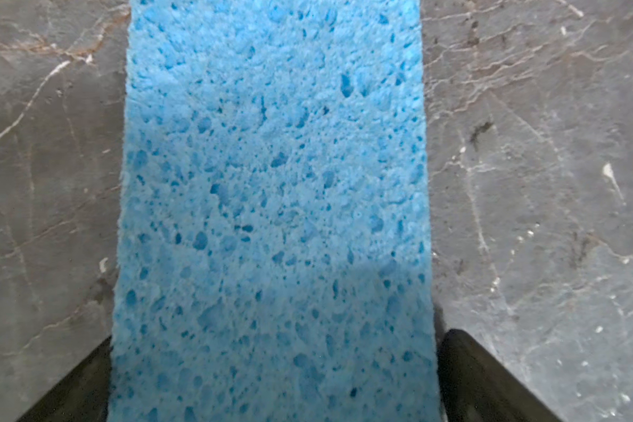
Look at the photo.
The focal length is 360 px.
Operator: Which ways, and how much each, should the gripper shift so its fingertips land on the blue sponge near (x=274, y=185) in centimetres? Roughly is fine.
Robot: Left: 0 centimetres, then up: 4 centimetres, then forward: 1 centimetre
